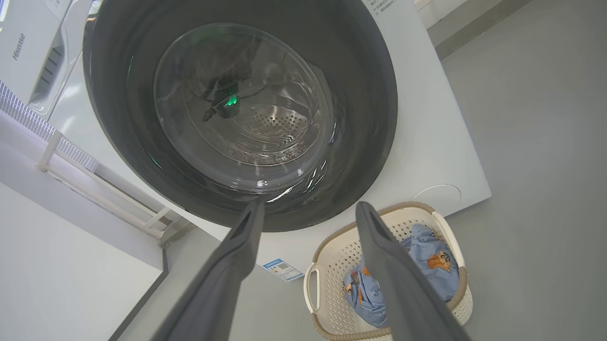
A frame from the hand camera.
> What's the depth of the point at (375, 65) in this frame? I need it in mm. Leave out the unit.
295
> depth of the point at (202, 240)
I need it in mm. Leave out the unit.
1503
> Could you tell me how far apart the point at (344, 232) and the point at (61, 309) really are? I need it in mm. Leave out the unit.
1803
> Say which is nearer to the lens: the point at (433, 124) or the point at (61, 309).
point at (433, 124)
